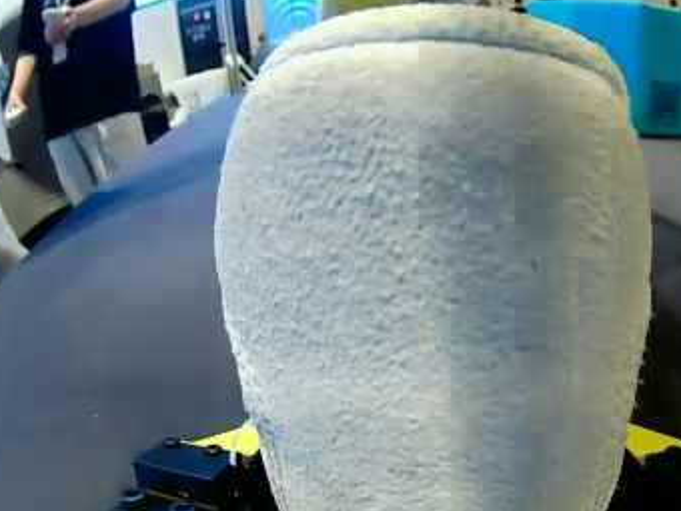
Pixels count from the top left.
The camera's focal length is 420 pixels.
From the camera, how far is point column 145, row 403? Round it. Answer: 17 centimetres
Between point column 165, row 253 and point column 203, row 285, what's closest to the camera? Answer: point column 203, row 285
What is the depth separation between point column 189, row 303 and point column 187, row 175, the farther of the two? Round it. Answer: 21 centimetres
Give the 3D distance separating point column 677, row 39 and point column 545, row 83. Round it. Answer: 41 centimetres
Using depth, how far is point column 165, row 253 from point column 189, row 303? Round it. Answer: 8 centimetres
